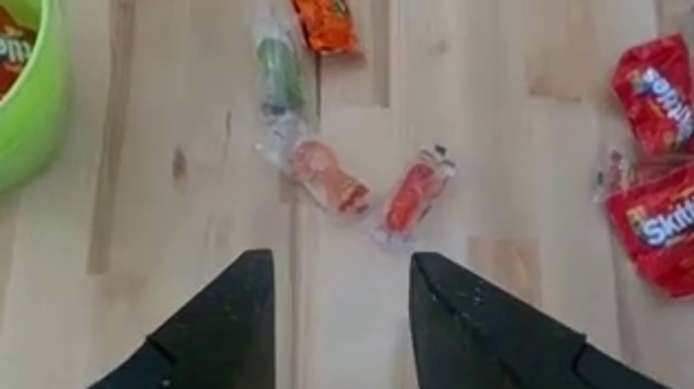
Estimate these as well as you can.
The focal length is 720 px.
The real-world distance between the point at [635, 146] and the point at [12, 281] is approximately 383 mm.
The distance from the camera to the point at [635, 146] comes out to 460 mm.
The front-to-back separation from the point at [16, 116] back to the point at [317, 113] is 124 mm.
